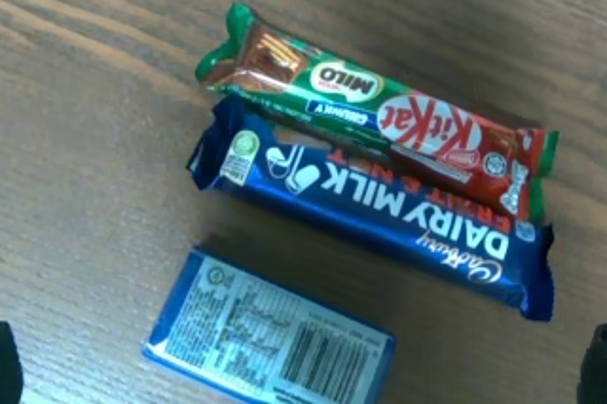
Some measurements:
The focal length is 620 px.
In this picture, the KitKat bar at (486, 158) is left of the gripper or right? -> Right, no doubt.
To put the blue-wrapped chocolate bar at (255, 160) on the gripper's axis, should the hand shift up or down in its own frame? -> You'd move down.
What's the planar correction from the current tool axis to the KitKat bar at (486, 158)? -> The sideways and vertical offset from the gripper's axis to the KitKat bar at (486, 158) is 7.2 centimetres to the right and 3.6 centimetres down.
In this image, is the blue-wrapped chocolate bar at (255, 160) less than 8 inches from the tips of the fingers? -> yes
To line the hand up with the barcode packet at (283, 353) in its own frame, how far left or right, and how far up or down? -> The gripper should go 0.3 centimetres to the left and 7.9 centimetres down.
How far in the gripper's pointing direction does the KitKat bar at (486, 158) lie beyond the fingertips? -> Close to 13.3 centimetres.
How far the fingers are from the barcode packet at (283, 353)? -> It's 11.2 centimetres.
